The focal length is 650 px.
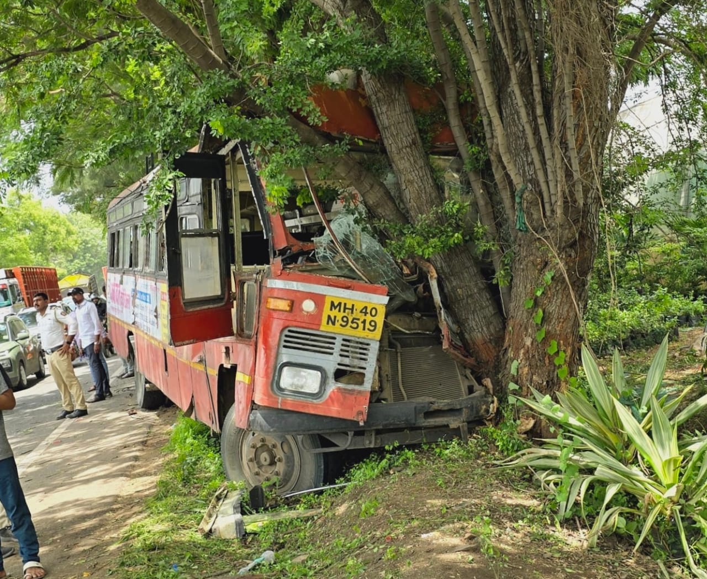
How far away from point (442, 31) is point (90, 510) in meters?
5.58

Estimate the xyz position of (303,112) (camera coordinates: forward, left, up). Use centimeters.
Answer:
(514, 39, 139)

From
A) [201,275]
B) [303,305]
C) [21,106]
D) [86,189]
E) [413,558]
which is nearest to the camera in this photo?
[413,558]

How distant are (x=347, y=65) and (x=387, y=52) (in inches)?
14.4

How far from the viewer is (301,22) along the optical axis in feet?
23.1

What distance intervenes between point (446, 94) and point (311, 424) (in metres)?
3.19

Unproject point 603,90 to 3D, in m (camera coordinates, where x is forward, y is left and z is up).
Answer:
(4.94, -1.89, 1.51)

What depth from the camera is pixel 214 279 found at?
6191mm

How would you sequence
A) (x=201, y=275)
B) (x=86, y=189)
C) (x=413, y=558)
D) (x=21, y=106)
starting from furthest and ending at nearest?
(x=86, y=189) → (x=21, y=106) → (x=201, y=275) → (x=413, y=558)

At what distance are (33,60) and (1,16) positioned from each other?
1.86ft

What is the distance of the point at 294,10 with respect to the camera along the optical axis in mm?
7137

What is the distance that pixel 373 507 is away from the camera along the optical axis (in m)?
4.42

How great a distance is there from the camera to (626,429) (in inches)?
160

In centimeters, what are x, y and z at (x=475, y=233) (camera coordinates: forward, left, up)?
(560, -104, 48)

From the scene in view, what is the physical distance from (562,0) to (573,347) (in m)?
2.60

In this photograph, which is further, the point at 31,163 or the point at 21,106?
the point at 21,106

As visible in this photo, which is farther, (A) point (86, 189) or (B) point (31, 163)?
(A) point (86, 189)

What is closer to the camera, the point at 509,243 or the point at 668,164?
the point at 509,243

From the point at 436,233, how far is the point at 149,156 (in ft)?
10.9

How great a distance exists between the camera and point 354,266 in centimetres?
522

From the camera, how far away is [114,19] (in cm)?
752

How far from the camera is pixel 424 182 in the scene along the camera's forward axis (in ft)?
18.8

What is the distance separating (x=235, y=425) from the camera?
554 centimetres
